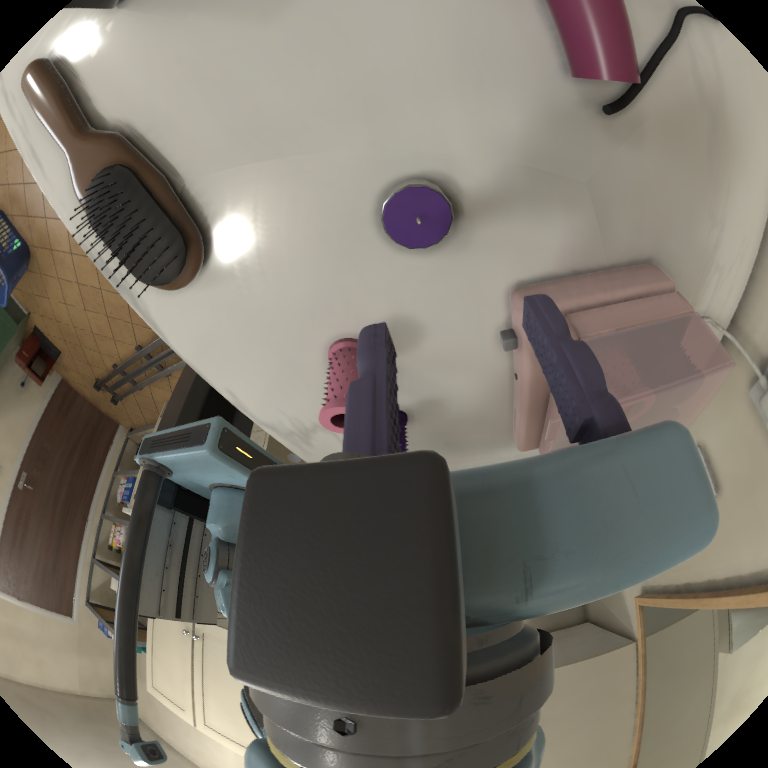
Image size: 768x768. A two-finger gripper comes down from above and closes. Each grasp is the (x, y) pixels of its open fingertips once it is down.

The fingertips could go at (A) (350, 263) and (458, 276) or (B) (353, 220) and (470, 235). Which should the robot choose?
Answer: B

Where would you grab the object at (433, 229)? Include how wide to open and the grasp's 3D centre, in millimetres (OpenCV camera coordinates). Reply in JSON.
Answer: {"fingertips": [[363, 229], [467, 198]], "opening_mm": 59, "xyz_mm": [17, -92, 141]}

